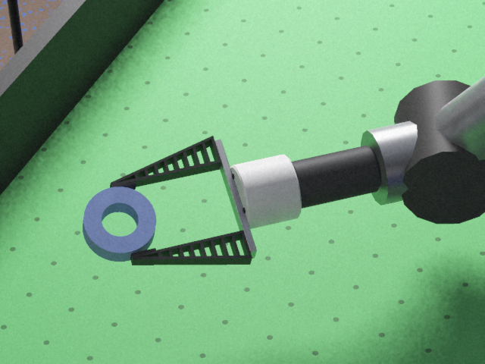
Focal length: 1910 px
The surface at <367, 177> lies at roughly 5.6 ft from the camera.
The surface at <383, 107> appears at a camera distance of 6.4 ft.
The surface at <184, 26> and the surface at <347, 99> are 0.7 ft apart.
From the lens, the surface at <483, 67> is about 6.5 ft away.
The real-world distance between the surface at <383, 107> and the surface at <326, 66> is approximately 0.3 ft.
The 3D distance between the surface at <483, 67> and the surface at <81, 207> comes to 1.5 ft.
The range from the camera to the surface at <184, 26> is 6.8 ft.
Looking through the camera, the surface at <326, 66> is about 6.6 ft away.
